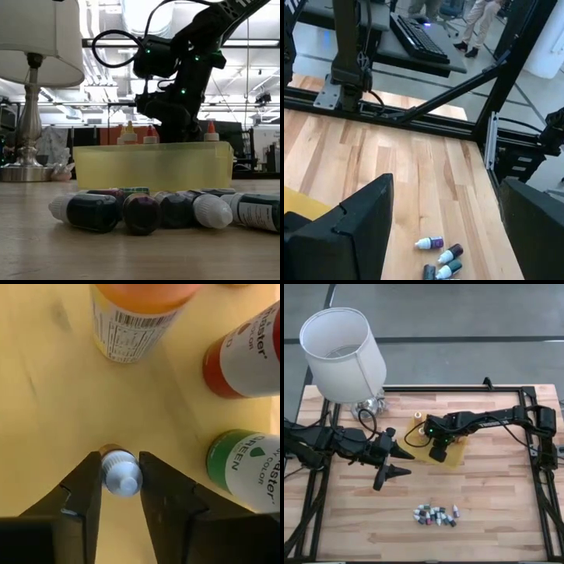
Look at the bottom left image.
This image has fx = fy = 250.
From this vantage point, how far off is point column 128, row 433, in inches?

Approximately 5.4 in.

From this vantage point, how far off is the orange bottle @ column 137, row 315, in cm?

6.9 cm.

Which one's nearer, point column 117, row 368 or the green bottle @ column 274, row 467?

The green bottle @ column 274, row 467 is closer.

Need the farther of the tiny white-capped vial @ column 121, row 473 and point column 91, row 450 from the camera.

The more distant is point column 91, row 450.

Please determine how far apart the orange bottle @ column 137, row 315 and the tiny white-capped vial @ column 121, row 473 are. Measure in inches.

Best guess: 2.2 in.

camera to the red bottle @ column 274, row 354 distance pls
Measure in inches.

The camera is 3.5 in from the red bottle @ column 274, row 354.

